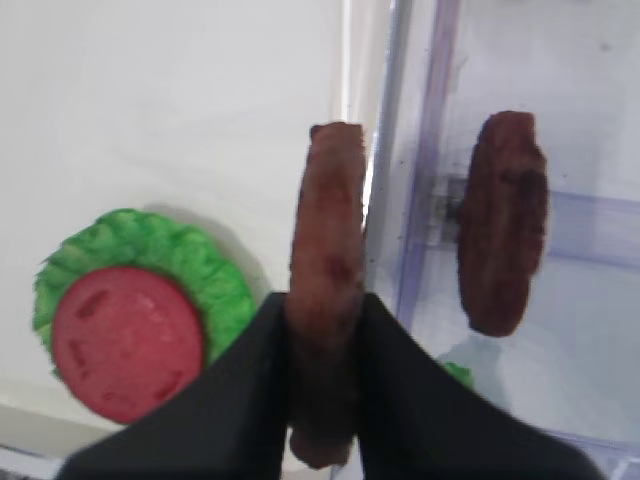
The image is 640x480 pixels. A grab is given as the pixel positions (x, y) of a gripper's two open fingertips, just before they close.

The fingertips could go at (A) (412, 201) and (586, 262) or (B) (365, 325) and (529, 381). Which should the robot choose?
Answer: A

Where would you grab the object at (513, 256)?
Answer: [[446, 218], [553, 230]]

